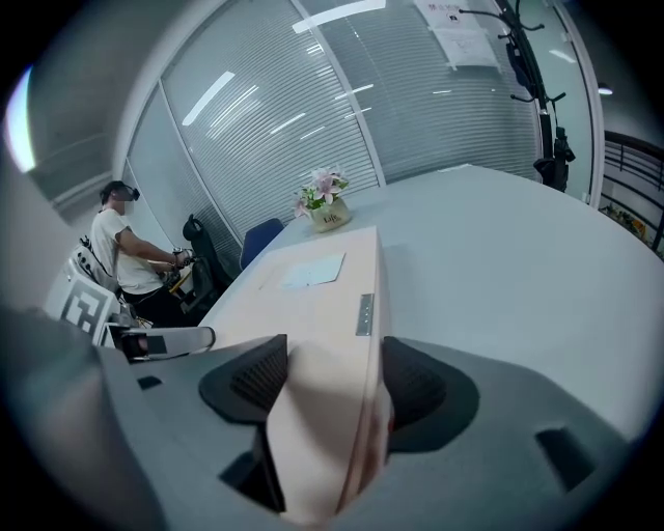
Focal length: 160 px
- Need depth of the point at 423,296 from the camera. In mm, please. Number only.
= 168
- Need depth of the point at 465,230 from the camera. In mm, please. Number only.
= 221
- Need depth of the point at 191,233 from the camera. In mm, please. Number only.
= 953
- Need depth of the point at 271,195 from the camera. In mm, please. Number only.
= 854
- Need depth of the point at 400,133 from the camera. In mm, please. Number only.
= 564
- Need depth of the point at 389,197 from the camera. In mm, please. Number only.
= 511
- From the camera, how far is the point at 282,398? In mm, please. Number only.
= 75
